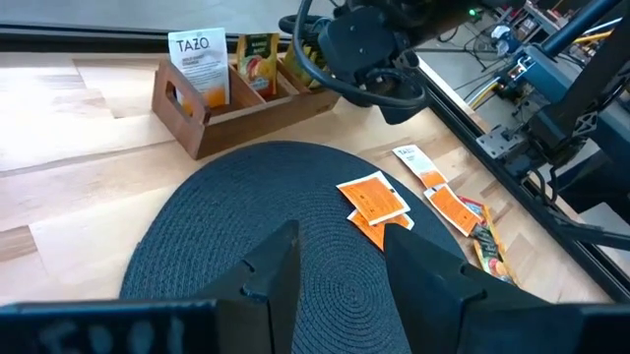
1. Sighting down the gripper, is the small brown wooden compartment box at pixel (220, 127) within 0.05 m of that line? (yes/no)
No.
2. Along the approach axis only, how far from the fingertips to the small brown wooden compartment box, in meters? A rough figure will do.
0.20 m.
